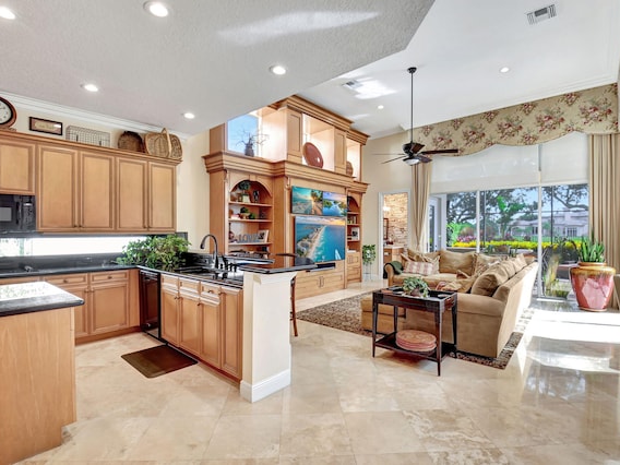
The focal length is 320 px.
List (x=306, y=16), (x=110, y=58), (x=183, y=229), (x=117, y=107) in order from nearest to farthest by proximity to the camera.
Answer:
(x=306, y=16)
(x=110, y=58)
(x=117, y=107)
(x=183, y=229)

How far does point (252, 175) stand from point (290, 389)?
389cm

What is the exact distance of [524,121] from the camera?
6.16m

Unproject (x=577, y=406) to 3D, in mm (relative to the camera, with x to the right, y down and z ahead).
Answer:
(2015, 1309, 2357)

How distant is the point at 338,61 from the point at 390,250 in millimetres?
7108

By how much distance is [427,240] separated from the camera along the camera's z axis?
25.2 feet

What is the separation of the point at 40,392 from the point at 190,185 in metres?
3.72

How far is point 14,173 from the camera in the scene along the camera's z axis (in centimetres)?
345

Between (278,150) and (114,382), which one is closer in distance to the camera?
(114,382)

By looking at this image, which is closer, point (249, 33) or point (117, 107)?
point (249, 33)

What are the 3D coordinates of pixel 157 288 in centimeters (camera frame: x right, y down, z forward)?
(-178, 66, 374)

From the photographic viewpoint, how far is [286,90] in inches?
132

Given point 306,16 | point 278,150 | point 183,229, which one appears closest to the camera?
point 306,16

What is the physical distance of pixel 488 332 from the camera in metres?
3.22

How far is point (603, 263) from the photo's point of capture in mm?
5217

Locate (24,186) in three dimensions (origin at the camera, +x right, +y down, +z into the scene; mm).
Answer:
(-3119, -508, 3511)

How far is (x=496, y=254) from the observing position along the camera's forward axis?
6757 mm

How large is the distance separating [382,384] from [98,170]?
4.09 meters

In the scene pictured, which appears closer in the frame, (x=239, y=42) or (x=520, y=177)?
(x=239, y=42)

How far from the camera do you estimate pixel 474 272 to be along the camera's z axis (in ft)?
19.6

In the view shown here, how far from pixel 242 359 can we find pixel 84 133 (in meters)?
3.57

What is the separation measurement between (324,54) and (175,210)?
3200 millimetres

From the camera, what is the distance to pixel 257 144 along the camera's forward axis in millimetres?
6022
